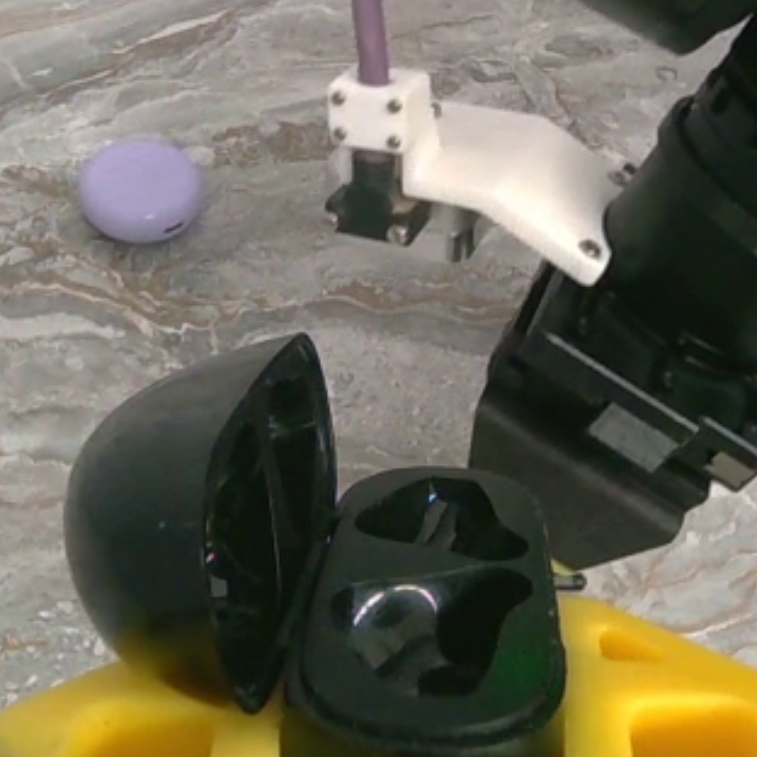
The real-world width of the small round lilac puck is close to 4.9 cm.
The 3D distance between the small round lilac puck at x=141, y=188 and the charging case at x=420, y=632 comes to 33.6 cm.
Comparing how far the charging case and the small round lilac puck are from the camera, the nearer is the charging case.
